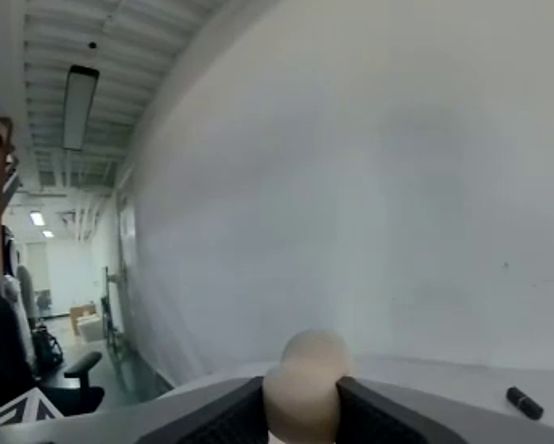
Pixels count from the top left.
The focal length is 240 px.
Input: Guess how far the pale ball near (309, 388) is from the lens. Measure in centimeters. A rough figure will do.
Output: approx. 9 cm
Input: Give me the range from the camera to the surface at (408, 325). Measure in centimeters. A rough figure will do.
Output: approx. 46 cm
Input: camera to the surface at (338, 200) distance pls
Measure in centimeters. A rough figure will do.
Output: approx. 63 cm
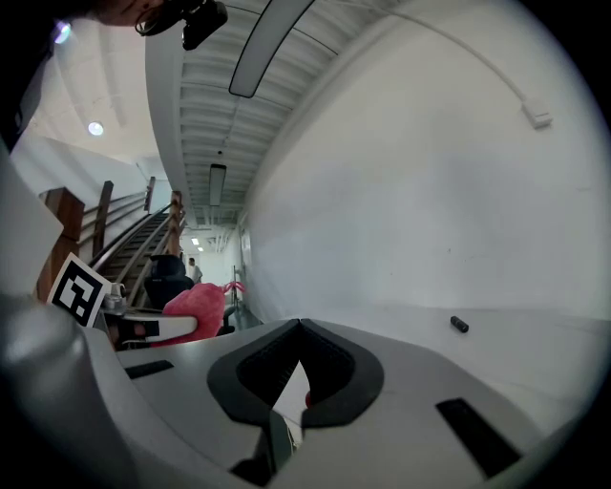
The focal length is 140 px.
Input: Guess how far the cloth near (195, 308) is from the lens. Measure in centimeters. A rough figure will do.
Output: approx. 17 cm
Input: Give me the range from the camera to the surface at (281, 188). Measure in centimeters. A rough figure will do.
Output: approx. 144 cm
Input: camera to the surface at (343, 151) distance pls
Measure in centimeters. A rough figure will do.
Output: approx. 75 cm
